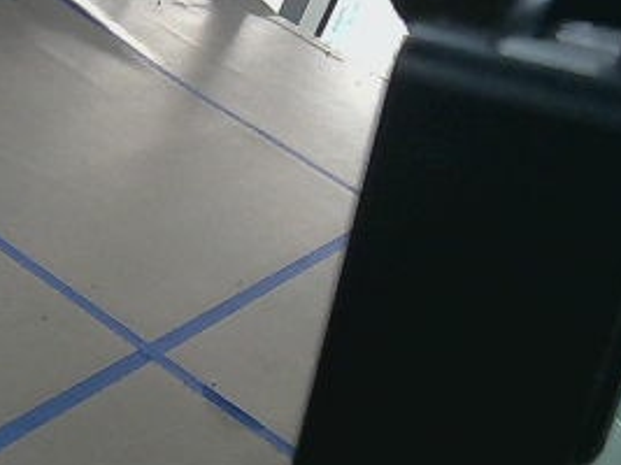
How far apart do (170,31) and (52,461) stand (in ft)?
2.338

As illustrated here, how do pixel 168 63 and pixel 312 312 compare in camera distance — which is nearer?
pixel 312 312

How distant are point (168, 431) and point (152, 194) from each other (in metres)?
0.270

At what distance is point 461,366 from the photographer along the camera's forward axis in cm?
12.5

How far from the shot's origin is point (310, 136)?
3.398 ft

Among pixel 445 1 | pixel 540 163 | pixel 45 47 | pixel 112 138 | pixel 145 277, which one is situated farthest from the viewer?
pixel 45 47

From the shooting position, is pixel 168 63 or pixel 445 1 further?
pixel 168 63

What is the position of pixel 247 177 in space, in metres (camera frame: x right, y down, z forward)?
(-0.051, -0.044, 0.879)

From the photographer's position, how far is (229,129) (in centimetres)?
95.8

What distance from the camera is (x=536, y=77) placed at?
11.8 cm

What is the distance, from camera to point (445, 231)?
0.122m

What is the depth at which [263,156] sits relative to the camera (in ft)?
3.069

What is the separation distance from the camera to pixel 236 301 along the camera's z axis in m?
0.693

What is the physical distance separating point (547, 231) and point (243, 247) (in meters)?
0.650

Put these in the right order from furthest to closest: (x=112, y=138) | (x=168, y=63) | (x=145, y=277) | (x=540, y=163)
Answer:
(x=168, y=63) > (x=112, y=138) > (x=145, y=277) > (x=540, y=163)

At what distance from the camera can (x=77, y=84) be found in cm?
88.5

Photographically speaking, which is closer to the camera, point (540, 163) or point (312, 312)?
point (540, 163)

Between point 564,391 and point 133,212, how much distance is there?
63.0cm

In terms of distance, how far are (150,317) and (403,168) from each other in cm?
52.0

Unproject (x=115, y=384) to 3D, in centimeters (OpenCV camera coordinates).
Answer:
(-10.2, 7.9, 55.4)

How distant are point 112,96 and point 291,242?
21.2 cm

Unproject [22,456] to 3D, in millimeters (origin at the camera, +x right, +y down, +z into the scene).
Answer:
(-130, 101, 472)

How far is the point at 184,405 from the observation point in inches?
22.30
